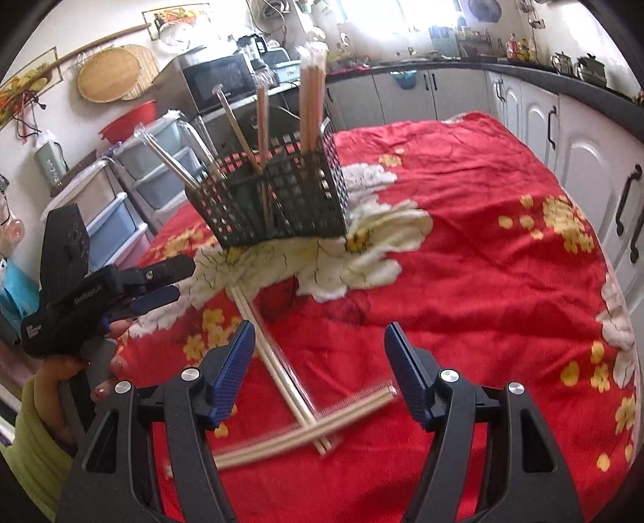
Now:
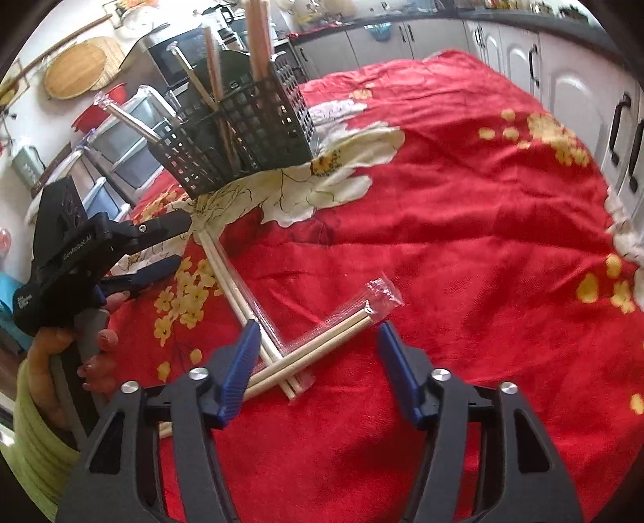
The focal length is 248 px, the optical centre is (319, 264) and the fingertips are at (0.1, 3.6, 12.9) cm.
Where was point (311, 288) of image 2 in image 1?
[343, 365]
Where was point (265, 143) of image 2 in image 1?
[303, 212]
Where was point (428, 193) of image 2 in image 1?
[449, 285]
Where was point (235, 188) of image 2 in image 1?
[270, 250]
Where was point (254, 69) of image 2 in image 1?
[303, 139]
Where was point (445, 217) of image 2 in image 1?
[461, 313]
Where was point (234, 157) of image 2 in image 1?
[270, 216]
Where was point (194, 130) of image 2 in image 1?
[235, 187]
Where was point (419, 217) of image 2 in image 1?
[440, 310]
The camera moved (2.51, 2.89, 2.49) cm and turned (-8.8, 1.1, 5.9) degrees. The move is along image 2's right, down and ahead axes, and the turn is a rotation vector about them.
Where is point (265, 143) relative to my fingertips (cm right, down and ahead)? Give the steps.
In image 1: (303, 212)
Lens distortion: too large to triangulate
Depth ≈ 22.2 cm
Right of the camera ≈ -5.5 cm
Down from the camera ≈ -12.1 cm
Offset = (right, down, depth) − fingertips = (-5.5, -12.1, 22.2) − (0.1, 3.6, 12.9) = (-5.6, -15.7, 9.3) cm
Would closing now pinch that exact spot? no
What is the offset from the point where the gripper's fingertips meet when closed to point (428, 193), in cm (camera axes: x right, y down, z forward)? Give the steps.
In image 1: (449, 285)
Lens distortion: too large to triangulate
Depth ≈ 16.2 cm
Right of the camera ≈ 7.8 cm
Down from the camera ≈ -5.2 cm
Offset = (right, down, depth) − fingertips = (7.8, -5.2, 16.2) − (0.1, 3.6, 12.9) = (7.7, -8.8, 3.3) cm
Would closing now pinch that exact spot? no
